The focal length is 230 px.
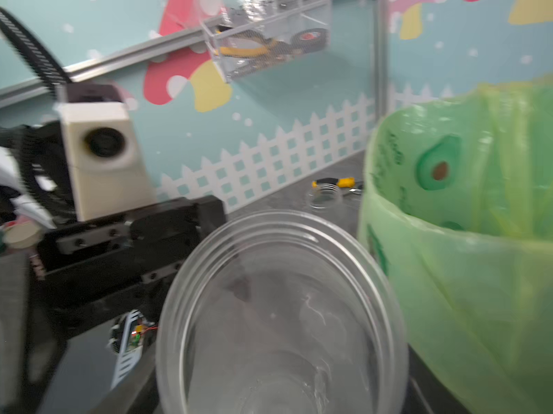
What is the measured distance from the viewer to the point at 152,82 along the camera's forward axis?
1.795ft

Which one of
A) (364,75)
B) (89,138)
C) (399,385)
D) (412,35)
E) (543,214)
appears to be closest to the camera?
(399,385)

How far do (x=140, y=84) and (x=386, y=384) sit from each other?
0.67 m

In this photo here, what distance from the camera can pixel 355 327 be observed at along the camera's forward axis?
0.248 feet

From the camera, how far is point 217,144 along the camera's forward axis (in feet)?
2.19

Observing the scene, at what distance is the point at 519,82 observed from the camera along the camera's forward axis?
237 mm

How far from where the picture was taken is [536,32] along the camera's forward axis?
0.41 meters

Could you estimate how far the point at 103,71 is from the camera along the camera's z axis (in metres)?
0.49

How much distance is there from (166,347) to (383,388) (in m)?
0.07

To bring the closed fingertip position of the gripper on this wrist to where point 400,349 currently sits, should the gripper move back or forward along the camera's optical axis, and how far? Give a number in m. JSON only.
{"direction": "back", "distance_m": 0.025}

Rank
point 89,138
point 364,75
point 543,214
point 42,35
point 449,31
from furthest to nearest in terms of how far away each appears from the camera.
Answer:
point 364,75 → point 449,31 → point 42,35 → point 543,214 → point 89,138

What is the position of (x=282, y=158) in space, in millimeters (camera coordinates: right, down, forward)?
(20, -152, 760)

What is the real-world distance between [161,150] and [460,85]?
0.77 meters

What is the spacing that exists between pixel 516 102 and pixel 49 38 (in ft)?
2.54

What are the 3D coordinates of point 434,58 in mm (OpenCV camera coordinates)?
(400, -353, 584)

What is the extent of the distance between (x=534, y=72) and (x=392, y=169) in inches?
17.65

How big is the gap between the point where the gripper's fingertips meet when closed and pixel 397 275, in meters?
0.11

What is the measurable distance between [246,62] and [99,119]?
42.8 centimetres

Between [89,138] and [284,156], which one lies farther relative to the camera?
[284,156]

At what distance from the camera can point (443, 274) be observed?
0.14 meters

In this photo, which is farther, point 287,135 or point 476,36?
point 287,135

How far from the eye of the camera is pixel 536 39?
1.359 feet

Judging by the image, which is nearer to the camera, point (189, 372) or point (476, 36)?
point (189, 372)

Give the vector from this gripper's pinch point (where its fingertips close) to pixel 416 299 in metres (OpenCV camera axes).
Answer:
(0.095, 0.010, 0.063)

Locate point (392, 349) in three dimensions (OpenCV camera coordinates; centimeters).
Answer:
(3.6, 4.1, 7.4)

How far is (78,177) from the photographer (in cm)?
13.6

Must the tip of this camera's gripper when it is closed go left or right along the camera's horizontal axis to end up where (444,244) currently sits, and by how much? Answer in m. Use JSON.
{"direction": "right", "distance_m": 0.091}
